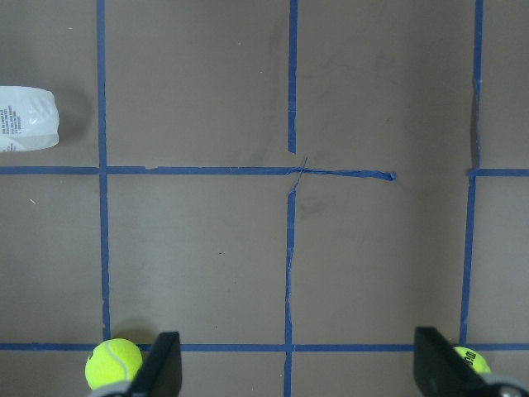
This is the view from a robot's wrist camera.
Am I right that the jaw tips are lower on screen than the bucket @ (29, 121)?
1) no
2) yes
2
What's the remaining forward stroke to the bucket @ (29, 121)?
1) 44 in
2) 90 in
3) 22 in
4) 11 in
4
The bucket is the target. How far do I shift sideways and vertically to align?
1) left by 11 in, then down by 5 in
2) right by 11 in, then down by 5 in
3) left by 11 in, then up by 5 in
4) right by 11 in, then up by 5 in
3
